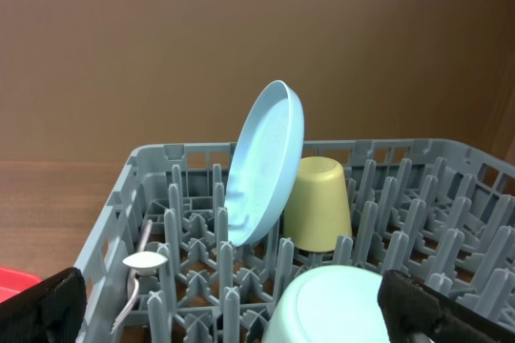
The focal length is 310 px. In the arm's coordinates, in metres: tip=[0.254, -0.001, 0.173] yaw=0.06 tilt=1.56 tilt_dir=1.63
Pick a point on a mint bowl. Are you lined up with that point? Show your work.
Mint bowl: at (331, 305)
Where the gripper would land if lowered vertically: below the picture
Error right in the picture ≈ 0.066 m
Error up in the picture ≈ 0.073 m
Picture right, in the arm's axes = (cos(yaw), sin(yaw)) = (cos(0.06), sin(0.06)) = (0.998, 0.060)
Picture up, in the arm's axes = (-sin(yaw), cos(yaw)) = (-0.060, 0.998)
Move = error right × picture right + error up × picture up = 0.066 × (0.998, 0.060) + 0.073 × (-0.060, 0.998) = (0.061, 0.077) m
New position = tip + move = (0.254, -0.001) + (0.061, 0.077) = (0.315, 0.076) m
Distance to move = √(0.061² + 0.077²) = 0.098 m
Lined up (within 0.02 m)? 0.098 ≥ 0.02, so no
